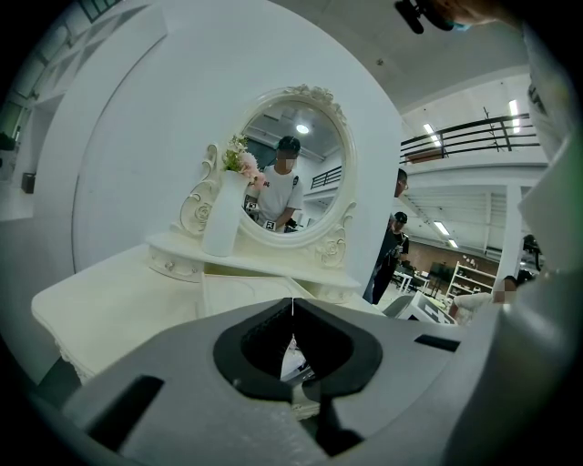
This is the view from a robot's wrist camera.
I need to know which of pixel 414,174 and pixel 255,293 is farther from the camera.
Pixel 414,174.

What's the distance from my viewpoint to pixel 281,249?
About 50.3 cm.

What's the depth of pixel 362,228 in this frame?
About 63.9 cm.

depth of pixel 230,249
About 38.4 cm.

How far is it from pixel 230,249 over to pixel 414,174?
About 347.7 cm.

